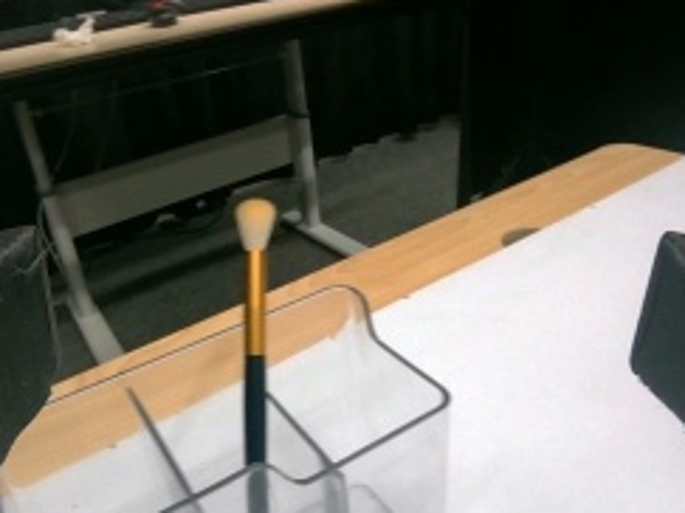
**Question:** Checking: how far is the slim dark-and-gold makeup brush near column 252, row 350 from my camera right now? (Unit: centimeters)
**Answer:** By my estimate, the slim dark-and-gold makeup brush near column 252, row 350 is 19.8 cm from the camera.

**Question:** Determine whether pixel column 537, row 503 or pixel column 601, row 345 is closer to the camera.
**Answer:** Of pixel column 537, row 503 and pixel column 601, row 345, the shallower in depth is pixel column 537, row 503.

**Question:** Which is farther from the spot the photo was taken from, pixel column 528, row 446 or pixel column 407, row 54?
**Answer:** When pixel column 528, row 446 and pixel column 407, row 54 are compared by camera distance, the farther is pixel column 407, row 54.

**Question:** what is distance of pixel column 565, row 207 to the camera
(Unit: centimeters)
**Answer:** Pixel column 565, row 207 sits 54.4 cm from the camera.

